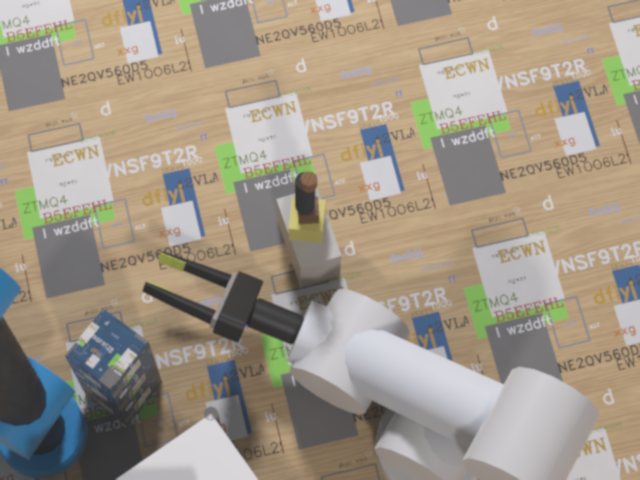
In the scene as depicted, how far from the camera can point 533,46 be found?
231.2 centimetres

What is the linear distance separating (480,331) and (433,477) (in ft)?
0.87

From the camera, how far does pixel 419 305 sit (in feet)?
7.17

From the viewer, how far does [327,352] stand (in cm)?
204.0

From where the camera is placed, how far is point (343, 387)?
202.6 centimetres

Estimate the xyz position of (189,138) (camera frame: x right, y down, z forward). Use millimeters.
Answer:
(-179, -140, 2262)

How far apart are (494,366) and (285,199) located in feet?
1.15

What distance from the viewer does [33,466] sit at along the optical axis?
2076mm

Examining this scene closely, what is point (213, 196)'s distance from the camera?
7.330 feet

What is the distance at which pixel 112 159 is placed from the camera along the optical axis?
2251mm

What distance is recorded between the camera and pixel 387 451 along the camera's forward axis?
1991 millimetres

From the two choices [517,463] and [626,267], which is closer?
[517,463]

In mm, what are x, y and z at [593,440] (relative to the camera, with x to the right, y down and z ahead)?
(354, 259, 2129)

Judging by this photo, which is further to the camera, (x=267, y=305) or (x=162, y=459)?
(x=267, y=305)

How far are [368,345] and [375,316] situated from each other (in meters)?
0.05

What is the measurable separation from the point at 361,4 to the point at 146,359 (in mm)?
641

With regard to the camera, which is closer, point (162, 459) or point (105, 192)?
point (162, 459)

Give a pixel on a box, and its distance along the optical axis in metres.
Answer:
(114, 367), 1.947 metres
